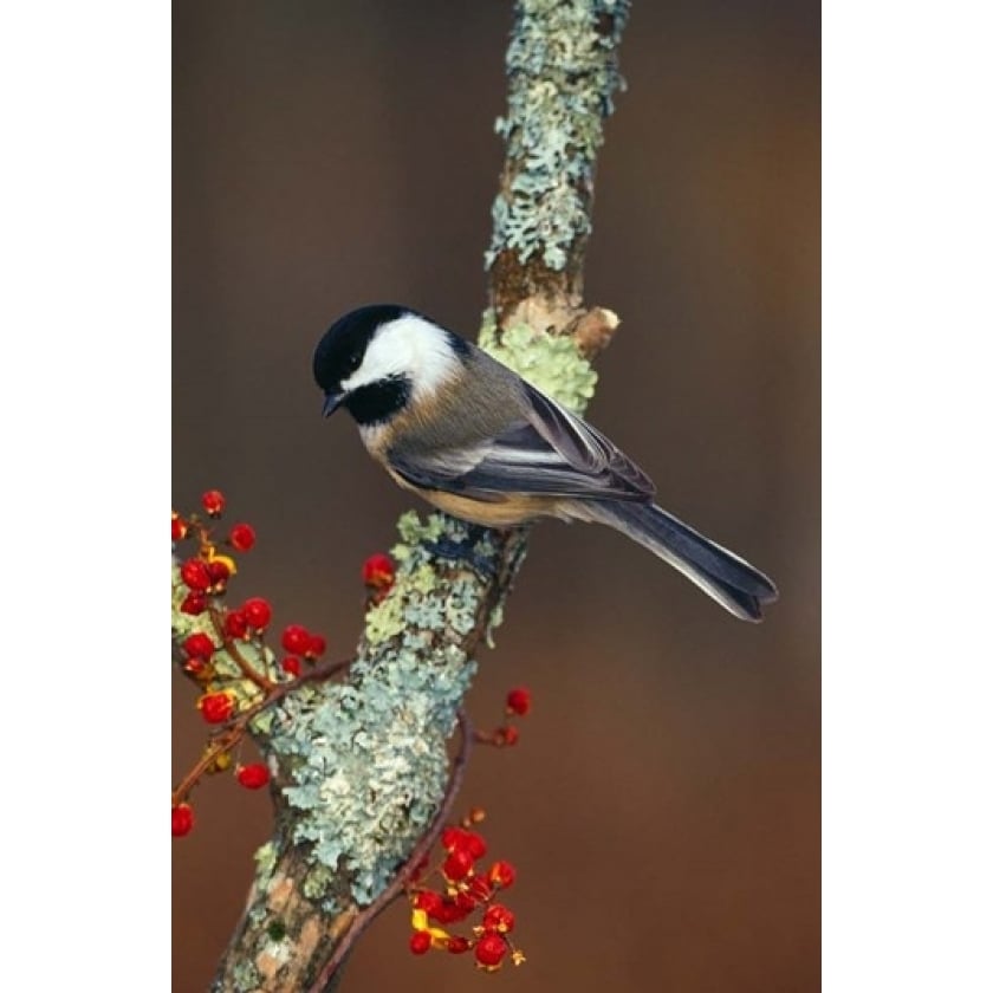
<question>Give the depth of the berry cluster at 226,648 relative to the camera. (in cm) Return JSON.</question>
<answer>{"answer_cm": 42.4}</answer>
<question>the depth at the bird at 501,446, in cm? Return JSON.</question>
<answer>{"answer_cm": 43.8}</answer>
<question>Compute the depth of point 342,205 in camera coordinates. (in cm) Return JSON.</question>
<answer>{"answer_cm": 45.0}</answer>
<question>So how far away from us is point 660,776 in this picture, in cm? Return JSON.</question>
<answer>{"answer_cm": 44.3}</answer>
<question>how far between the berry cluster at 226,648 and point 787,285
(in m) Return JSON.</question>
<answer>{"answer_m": 0.158}</answer>
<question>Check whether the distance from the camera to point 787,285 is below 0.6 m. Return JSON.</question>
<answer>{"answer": true}</answer>
